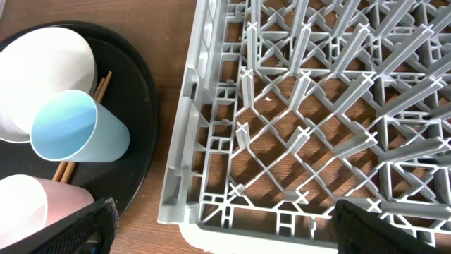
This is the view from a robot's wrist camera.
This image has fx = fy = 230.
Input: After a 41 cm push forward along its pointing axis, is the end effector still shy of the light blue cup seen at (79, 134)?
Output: No
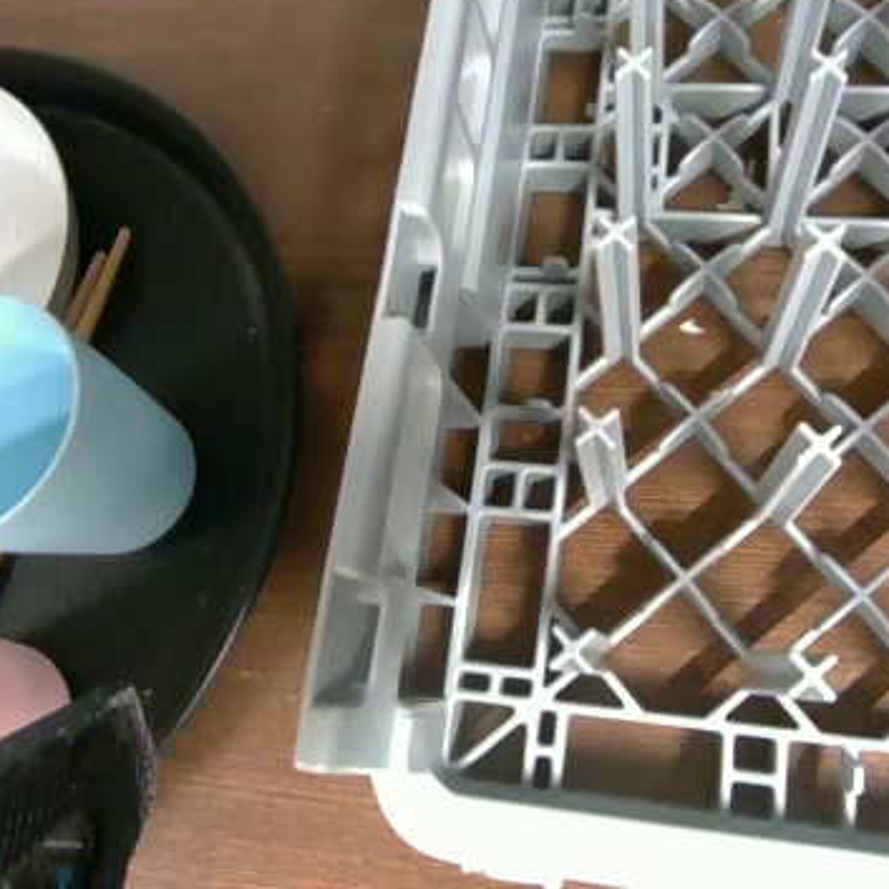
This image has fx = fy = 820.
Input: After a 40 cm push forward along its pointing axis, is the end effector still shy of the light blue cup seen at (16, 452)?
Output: No
